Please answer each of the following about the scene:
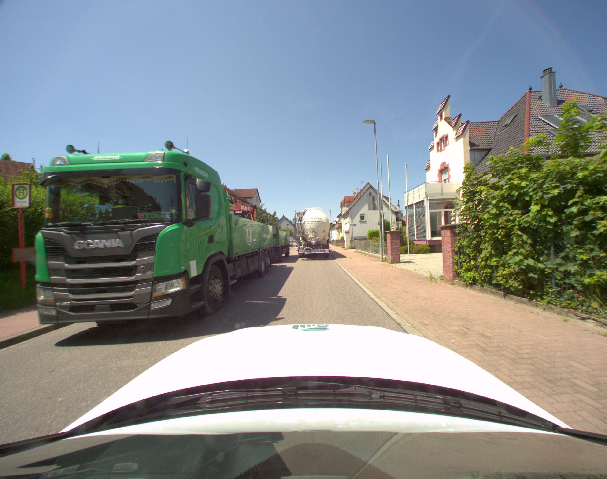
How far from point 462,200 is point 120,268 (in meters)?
8.19

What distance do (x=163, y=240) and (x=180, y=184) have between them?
1073mm

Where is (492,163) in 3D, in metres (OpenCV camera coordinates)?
(4.27, -1.71, 5.25)

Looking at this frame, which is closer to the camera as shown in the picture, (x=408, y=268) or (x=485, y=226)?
(x=485, y=226)

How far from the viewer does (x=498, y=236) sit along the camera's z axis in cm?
500

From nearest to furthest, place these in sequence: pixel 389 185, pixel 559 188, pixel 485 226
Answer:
pixel 559 188, pixel 485 226, pixel 389 185

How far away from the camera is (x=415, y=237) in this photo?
65.9 ft

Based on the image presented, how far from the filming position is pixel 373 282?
740 centimetres

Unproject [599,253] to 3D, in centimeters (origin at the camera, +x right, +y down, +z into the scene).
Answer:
(442, 24, 344)

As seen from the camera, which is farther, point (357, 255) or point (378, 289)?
point (357, 255)

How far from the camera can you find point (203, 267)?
4416 mm

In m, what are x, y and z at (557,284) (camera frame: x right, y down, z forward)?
(4.46, 0.81, 4.05)

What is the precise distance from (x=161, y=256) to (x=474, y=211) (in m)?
7.63

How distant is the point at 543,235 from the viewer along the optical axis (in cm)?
419

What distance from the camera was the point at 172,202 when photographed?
6.21 meters

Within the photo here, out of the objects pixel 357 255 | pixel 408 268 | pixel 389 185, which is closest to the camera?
pixel 408 268

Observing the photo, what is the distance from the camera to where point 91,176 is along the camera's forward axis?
13.8 ft

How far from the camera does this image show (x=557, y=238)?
405 centimetres

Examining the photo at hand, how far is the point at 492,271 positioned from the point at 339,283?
4.17 m

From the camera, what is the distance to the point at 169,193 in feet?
20.2

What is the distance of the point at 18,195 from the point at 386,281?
10468 millimetres

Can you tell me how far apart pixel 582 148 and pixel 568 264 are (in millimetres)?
2554

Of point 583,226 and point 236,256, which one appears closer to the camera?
point 583,226
